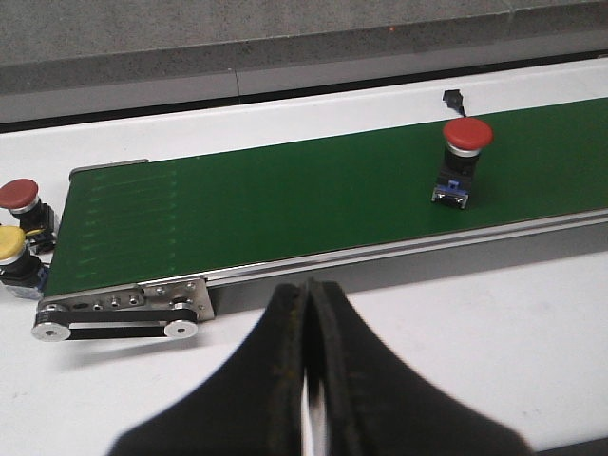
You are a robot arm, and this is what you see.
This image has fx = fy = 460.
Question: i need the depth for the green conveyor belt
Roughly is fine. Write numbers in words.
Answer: seventeen inches

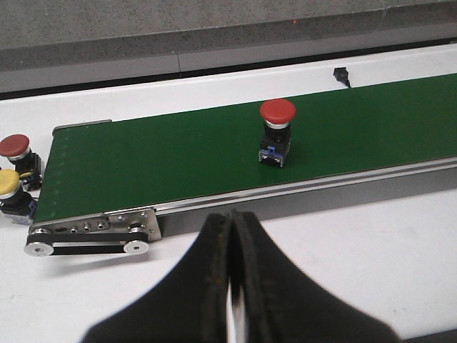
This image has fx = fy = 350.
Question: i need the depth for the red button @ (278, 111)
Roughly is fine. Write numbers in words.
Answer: fourteen inches

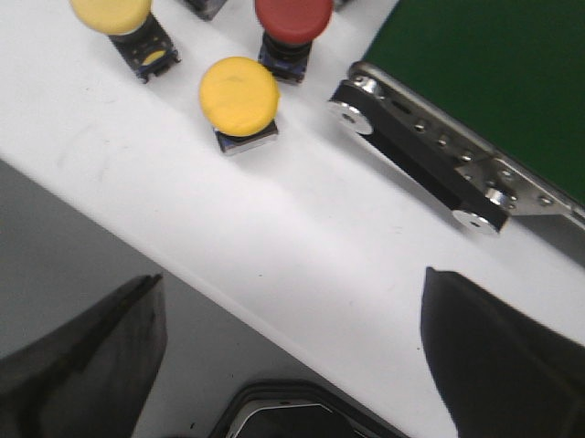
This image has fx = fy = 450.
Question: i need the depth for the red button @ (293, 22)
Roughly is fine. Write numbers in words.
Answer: nine inches

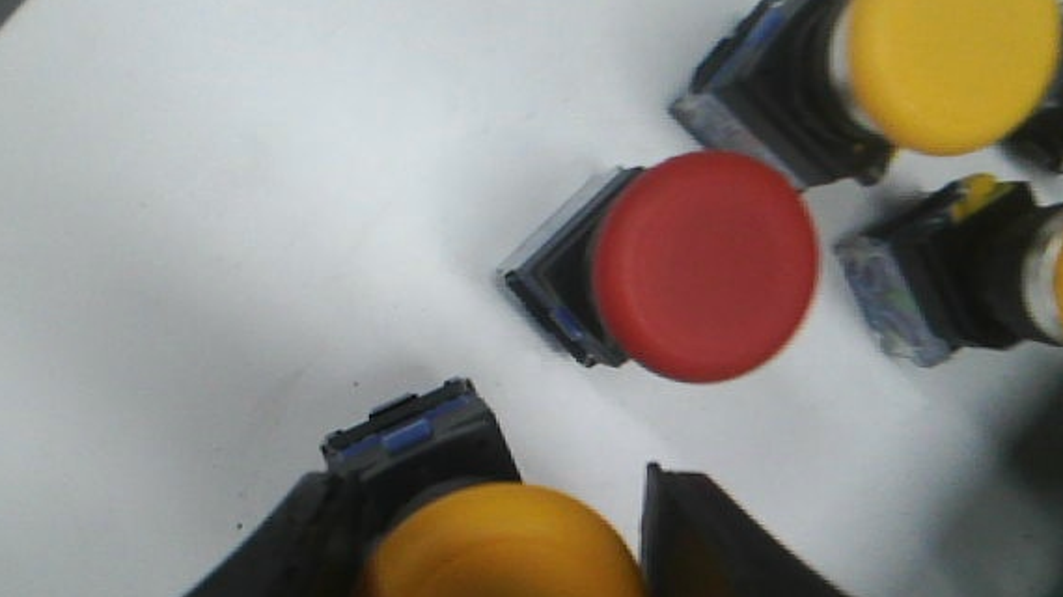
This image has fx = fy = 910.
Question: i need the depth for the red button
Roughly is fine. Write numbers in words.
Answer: six inches

